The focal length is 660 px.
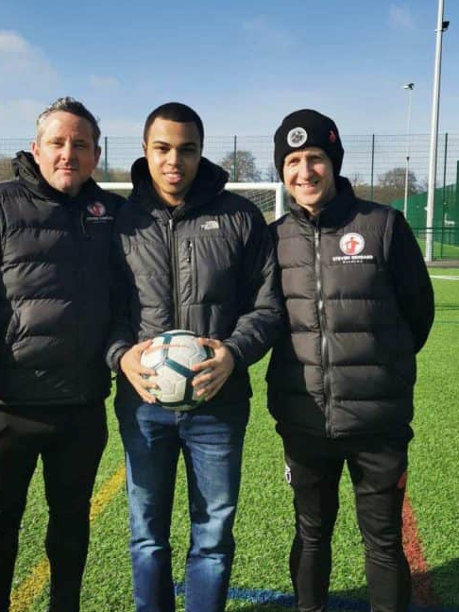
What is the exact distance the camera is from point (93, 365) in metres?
2.36

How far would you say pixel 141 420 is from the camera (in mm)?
2283

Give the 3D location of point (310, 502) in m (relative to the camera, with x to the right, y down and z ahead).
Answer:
(0.29, 0.71, 2.42)

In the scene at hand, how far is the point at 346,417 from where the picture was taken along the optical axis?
231 cm

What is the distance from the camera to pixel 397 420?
2353mm

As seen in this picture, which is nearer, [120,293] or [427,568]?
[120,293]

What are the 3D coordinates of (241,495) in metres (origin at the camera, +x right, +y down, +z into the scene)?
(0.07, 1.12, 3.92)

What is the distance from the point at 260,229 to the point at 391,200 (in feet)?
103

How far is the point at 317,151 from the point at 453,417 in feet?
12.7

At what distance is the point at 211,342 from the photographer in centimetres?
217

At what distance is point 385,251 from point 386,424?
0.60 metres

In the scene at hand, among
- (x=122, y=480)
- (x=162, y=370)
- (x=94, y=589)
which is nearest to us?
(x=162, y=370)

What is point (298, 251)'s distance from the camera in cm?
238

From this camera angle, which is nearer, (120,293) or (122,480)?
(120,293)

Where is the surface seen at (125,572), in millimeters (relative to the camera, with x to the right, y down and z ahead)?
(-490, 1249, 3101)

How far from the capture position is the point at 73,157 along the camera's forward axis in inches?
91.8

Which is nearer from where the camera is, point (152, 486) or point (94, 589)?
point (152, 486)

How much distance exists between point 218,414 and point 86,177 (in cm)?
100

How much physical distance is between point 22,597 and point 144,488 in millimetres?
1049

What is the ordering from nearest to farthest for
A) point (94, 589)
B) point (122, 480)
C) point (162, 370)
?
point (162, 370) < point (94, 589) < point (122, 480)

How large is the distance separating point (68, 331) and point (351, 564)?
1.89 m

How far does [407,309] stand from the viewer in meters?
2.44

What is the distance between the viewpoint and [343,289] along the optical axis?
91.0 inches
